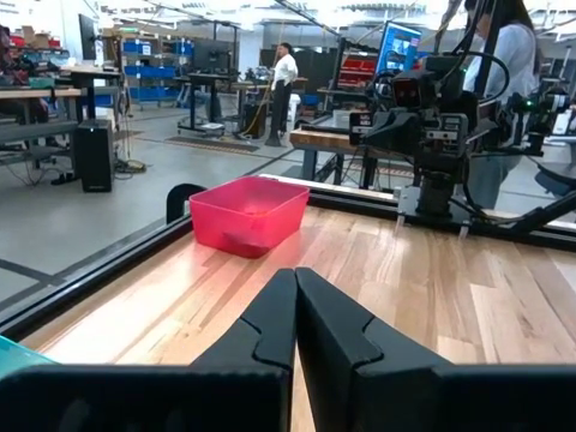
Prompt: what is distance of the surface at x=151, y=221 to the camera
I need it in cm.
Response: Approximately 283.0 cm.

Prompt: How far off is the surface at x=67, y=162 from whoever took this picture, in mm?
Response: Maybe 3890 mm.

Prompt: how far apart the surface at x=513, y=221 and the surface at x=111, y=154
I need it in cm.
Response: I'd say 344.3 cm.

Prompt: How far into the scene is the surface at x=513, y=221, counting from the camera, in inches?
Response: Its depth is about 27.8 in.

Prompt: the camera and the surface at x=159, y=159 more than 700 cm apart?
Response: No.

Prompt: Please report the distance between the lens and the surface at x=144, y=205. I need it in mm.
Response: That's 3131 mm.

